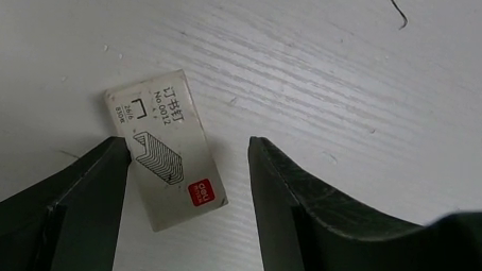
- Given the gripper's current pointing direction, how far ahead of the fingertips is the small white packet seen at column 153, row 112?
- About 19 mm
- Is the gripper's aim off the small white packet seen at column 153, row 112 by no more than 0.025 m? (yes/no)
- Yes
